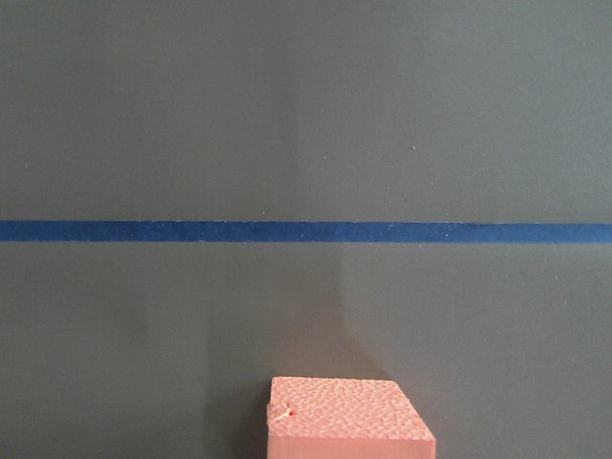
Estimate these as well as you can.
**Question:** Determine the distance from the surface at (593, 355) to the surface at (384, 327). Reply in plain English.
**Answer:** roughly 105 mm

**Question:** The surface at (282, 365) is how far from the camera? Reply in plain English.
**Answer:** Approximately 212 mm.

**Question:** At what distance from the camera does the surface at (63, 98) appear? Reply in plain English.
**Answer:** The depth is 206 mm.

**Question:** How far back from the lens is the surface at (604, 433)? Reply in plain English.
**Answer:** The camera is 219 mm from the surface at (604, 433).

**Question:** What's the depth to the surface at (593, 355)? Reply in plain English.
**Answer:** It's 218 mm away.

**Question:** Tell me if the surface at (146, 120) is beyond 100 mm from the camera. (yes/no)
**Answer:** yes

